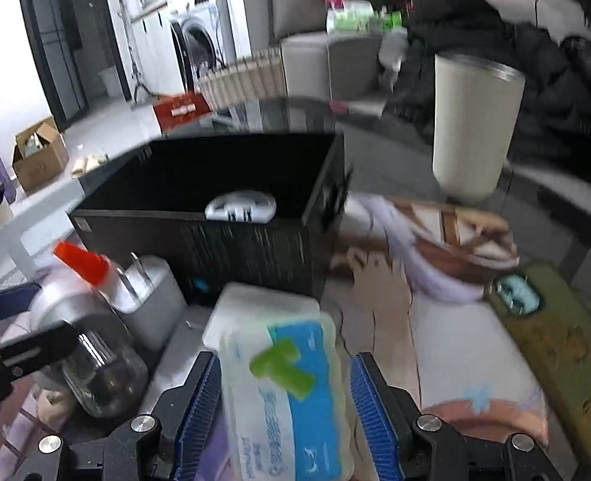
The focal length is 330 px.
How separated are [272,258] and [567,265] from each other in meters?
0.253

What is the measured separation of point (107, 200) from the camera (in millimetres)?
228

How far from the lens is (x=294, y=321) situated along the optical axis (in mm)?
138

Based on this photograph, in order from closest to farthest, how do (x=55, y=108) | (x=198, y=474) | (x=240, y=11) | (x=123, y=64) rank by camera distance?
(x=198, y=474) < (x=240, y=11) < (x=55, y=108) < (x=123, y=64)

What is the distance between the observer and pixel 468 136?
24.7 centimetres

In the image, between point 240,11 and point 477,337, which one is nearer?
point 477,337

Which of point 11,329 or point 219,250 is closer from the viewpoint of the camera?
point 219,250

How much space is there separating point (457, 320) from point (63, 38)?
3.697 meters

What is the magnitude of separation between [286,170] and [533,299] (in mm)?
208

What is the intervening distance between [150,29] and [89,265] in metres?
2.698

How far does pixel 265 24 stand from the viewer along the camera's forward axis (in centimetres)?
124.4

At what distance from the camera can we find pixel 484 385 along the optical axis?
0.491 ft

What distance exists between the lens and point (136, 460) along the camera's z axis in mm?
54

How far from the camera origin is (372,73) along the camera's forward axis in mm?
847

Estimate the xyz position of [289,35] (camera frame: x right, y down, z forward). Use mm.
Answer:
(-17, -920, 1264)

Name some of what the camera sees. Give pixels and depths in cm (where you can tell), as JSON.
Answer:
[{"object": "cream cup", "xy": [474, 128], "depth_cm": 23.8}, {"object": "olive case", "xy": [565, 359]}, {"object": "blue label", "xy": [291, 397], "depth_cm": 12.5}]

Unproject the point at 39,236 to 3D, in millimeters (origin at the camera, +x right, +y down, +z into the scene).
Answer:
(-348, -18, 351)

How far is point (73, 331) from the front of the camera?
0.135 meters
